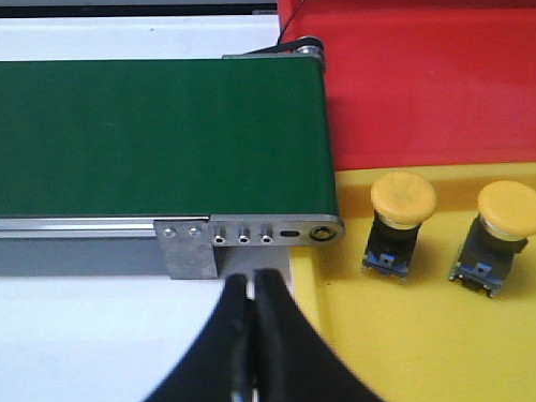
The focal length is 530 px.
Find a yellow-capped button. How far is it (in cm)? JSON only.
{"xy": [403, 197], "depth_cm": 30.8}
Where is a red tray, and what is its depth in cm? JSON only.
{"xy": [456, 69], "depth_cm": 49.6}
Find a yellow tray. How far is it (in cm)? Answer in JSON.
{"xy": [472, 365], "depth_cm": 31.9}
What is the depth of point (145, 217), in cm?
31.7
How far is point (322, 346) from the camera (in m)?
0.082
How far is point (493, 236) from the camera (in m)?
0.307
